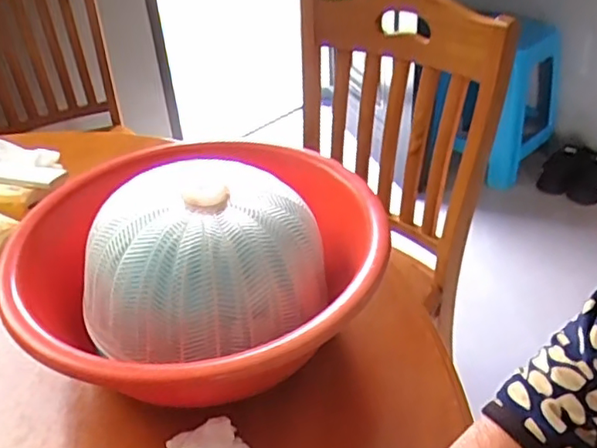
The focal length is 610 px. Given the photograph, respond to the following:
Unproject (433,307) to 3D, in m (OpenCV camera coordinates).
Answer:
(0.254, 0.158, 1.153)

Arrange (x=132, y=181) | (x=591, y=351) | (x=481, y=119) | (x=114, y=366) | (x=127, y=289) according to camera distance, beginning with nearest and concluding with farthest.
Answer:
(x=591, y=351) → (x=114, y=366) → (x=127, y=289) → (x=132, y=181) → (x=481, y=119)

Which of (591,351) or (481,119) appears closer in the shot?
(591,351)

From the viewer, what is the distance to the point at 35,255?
0.606 m

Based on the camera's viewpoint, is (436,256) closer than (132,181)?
No

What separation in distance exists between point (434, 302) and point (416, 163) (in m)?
0.263

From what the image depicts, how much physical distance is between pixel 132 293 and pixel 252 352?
0.416 feet

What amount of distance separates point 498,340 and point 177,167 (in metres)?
1.741

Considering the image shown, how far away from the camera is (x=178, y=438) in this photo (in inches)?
20.50

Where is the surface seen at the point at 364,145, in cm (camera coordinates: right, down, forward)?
(13.5, -16.0, 124.0)

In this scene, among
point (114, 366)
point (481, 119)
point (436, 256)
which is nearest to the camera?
point (114, 366)

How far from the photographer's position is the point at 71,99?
1.655 m

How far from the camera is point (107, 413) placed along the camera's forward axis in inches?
21.43

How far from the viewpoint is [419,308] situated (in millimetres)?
1137

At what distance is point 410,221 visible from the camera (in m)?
1.198

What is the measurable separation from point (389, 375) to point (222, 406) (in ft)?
0.529

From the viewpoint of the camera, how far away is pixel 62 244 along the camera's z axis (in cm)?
62.6

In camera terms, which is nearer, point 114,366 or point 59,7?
point 114,366

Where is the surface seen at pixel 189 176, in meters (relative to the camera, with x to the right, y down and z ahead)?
(-0.113, -0.049, 0.626)

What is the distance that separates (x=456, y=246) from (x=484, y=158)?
173 millimetres

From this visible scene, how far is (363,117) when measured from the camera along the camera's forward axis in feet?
3.950

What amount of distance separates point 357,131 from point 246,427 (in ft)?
2.687

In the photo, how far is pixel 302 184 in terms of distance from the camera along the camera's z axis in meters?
0.633
